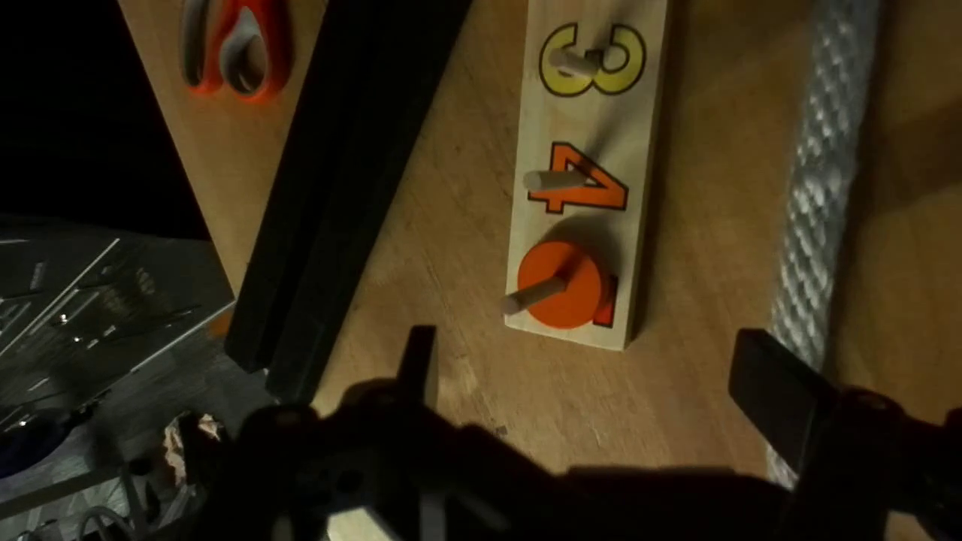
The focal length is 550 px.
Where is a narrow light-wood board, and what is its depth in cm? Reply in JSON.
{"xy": [545, 125], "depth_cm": 21.9}
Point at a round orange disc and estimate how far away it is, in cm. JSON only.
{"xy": [560, 296], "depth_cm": 21.9}
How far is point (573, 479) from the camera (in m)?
0.10
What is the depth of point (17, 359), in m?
1.15
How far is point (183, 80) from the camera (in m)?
0.32
